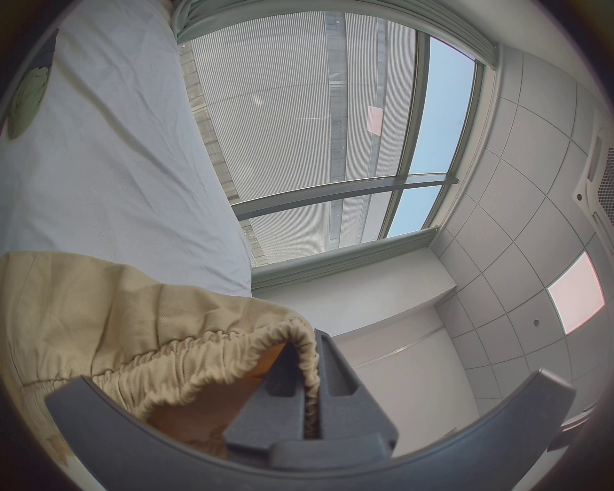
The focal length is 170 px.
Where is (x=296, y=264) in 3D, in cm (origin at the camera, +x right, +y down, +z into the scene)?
(-11.6, 20.9, 184.3)

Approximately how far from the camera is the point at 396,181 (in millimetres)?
1488

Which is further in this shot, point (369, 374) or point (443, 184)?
point (369, 374)

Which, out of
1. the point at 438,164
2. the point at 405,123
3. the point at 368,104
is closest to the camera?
the point at 368,104

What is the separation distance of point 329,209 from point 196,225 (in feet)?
3.869

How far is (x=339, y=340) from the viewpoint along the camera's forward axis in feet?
6.536

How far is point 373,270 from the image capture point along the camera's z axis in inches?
86.70

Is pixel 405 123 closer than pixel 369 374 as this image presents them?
Yes

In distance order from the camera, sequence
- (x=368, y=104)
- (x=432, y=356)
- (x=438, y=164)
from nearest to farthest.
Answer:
(x=368, y=104) → (x=438, y=164) → (x=432, y=356)

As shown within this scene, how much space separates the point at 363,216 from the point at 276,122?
1261 mm

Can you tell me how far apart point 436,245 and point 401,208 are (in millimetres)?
1074

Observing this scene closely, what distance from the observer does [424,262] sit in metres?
2.225

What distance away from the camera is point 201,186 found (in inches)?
29.45

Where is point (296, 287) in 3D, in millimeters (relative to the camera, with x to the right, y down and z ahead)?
(-134, 541, 2098)

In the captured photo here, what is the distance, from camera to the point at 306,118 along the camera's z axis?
39.40 inches

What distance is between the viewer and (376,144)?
1.253 metres

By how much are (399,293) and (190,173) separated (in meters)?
2.418

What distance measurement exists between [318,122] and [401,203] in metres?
1.340

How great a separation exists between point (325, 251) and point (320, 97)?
1.552 m

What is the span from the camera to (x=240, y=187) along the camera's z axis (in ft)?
4.177

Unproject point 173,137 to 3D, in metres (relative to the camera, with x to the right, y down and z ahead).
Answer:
(-0.556, -0.450, 0.492)

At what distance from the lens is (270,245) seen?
1702mm

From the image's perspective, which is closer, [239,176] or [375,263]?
[239,176]
